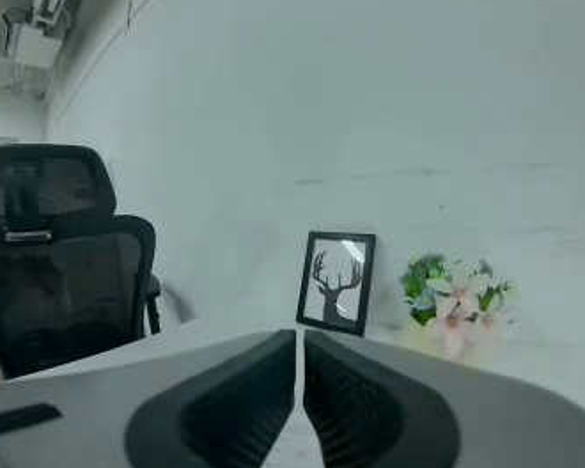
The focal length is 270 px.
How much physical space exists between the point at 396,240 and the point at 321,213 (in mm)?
175

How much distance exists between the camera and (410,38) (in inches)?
16.63

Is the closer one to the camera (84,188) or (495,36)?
(495,36)

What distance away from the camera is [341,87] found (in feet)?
1.73

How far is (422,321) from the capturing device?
0.37m

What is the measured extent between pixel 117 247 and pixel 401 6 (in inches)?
32.12

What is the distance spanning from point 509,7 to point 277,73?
550 mm

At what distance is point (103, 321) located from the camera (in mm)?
604

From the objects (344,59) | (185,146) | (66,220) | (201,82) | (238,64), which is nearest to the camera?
(66,220)

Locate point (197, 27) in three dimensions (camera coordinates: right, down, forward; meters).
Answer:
(-0.368, -0.769, 0.801)

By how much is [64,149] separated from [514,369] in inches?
34.75

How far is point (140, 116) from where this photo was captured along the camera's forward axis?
3.580 ft

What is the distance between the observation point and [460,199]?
16.78 inches

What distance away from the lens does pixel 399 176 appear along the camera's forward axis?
19.10 inches

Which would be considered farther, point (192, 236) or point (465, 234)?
point (192, 236)

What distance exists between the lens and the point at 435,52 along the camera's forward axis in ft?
1.32

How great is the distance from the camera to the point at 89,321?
0.58 m

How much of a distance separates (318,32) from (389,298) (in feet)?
2.08

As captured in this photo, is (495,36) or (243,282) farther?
(243,282)

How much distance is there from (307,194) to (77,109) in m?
2.57

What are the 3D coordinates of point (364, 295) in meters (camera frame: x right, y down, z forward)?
(0.139, 0.121, 0.512)

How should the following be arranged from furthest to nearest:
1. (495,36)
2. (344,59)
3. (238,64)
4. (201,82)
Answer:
1. (201,82)
2. (238,64)
3. (344,59)
4. (495,36)

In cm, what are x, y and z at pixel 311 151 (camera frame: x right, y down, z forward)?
(4.3, -19.0, 59.5)
